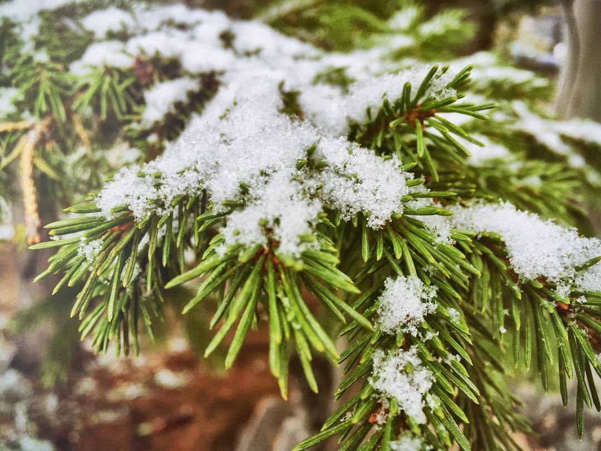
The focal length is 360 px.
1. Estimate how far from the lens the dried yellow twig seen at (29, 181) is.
Around 10.6 centimeters
